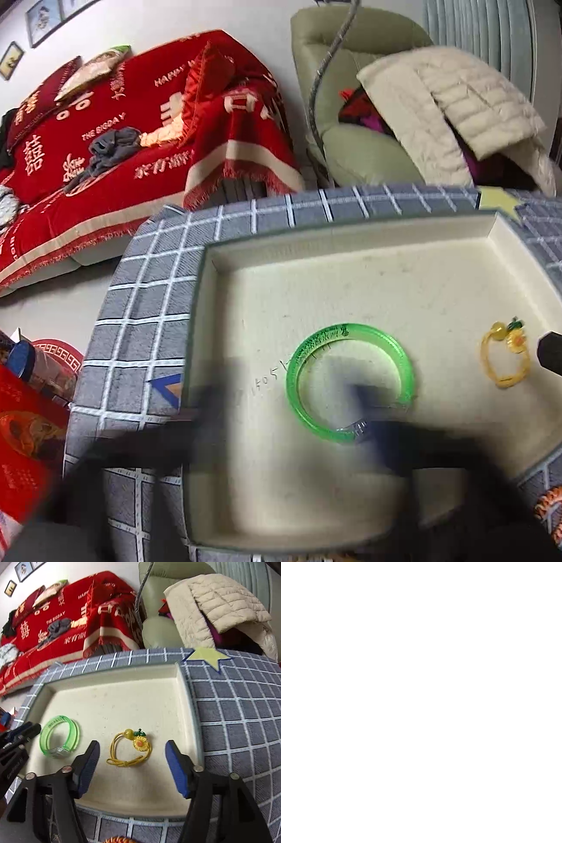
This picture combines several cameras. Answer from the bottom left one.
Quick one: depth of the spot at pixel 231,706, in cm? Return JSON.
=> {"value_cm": 17.6}
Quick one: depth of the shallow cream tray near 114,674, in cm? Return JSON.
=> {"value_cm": 23.0}
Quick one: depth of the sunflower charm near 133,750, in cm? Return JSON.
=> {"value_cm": 16.1}
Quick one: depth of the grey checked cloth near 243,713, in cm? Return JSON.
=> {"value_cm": 16.3}
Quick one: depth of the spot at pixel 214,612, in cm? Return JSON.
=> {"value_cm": 33.8}
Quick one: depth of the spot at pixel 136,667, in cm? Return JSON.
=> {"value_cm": 21.8}
